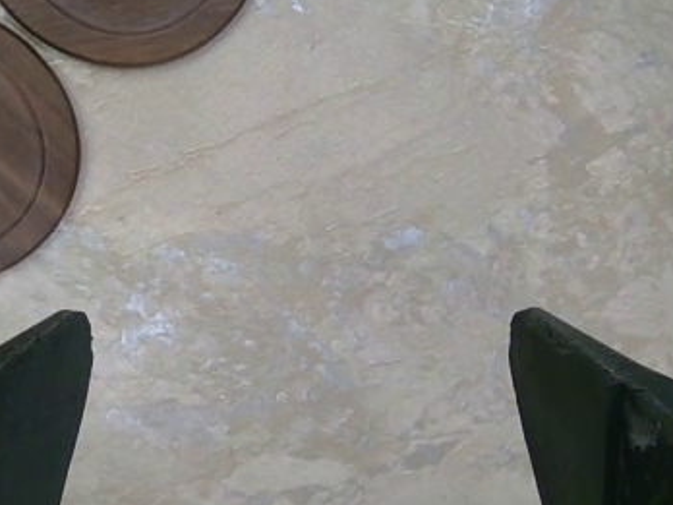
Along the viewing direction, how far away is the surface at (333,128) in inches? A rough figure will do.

11

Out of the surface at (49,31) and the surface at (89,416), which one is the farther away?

surface at (89,416)

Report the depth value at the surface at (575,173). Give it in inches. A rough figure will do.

12

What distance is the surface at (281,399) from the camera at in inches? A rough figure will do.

12

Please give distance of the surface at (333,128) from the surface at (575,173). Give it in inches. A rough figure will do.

4

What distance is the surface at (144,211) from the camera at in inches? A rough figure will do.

10

